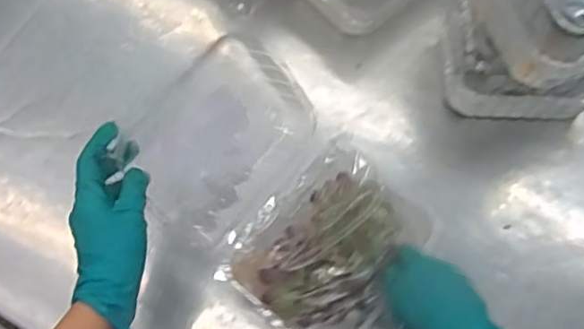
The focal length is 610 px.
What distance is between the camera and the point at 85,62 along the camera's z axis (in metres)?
0.72

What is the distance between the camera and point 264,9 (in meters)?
0.76

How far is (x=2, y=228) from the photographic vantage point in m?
0.64

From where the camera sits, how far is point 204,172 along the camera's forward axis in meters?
0.57

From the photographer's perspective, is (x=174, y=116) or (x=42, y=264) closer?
(x=174, y=116)

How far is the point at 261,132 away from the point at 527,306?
0.32 metres

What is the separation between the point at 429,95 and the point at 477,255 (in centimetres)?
19.7

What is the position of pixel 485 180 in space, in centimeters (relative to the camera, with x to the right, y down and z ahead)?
(21.9, 1.8, 69.2)

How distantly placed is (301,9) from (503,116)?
0.28m

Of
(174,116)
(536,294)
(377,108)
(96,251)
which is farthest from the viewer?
(377,108)

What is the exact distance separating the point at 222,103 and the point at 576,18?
1.019 feet

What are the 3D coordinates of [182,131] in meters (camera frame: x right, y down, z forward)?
(-0.100, -0.030, 0.551)

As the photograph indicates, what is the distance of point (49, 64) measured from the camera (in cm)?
71.5

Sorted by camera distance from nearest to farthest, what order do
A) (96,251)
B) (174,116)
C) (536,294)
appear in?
(96,251) < (174,116) < (536,294)

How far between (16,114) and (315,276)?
0.41 meters

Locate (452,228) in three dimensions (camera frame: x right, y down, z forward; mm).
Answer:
(168, 67, 641)

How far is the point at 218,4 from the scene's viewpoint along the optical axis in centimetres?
75.8

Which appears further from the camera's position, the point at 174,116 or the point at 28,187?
the point at 28,187

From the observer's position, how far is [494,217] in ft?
2.15

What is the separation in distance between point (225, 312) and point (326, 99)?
26.6 centimetres

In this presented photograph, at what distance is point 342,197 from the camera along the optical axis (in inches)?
22.25

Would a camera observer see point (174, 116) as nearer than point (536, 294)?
Yes

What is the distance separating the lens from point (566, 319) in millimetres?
615
